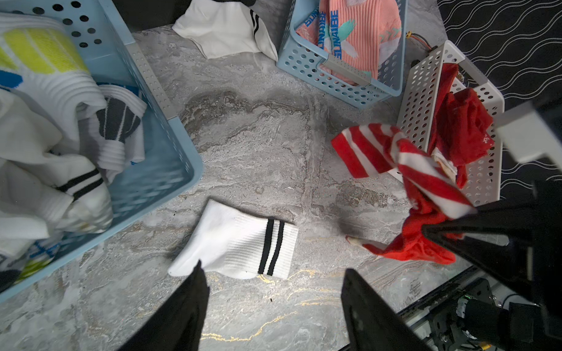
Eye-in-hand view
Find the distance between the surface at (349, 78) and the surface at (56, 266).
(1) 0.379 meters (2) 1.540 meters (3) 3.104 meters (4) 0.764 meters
(1)
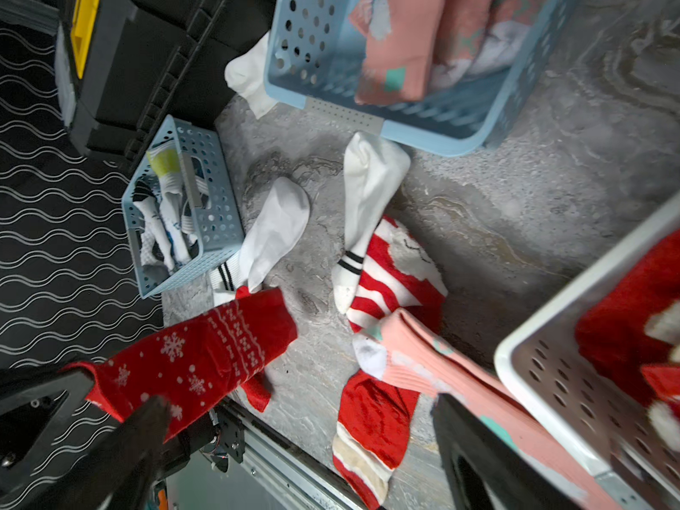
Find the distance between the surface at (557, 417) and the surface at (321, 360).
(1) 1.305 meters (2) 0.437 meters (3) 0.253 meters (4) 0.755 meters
(3)
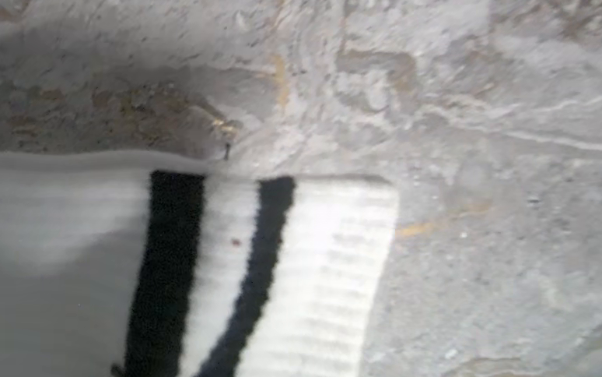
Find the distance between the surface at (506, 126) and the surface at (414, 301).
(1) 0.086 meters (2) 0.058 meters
(2)
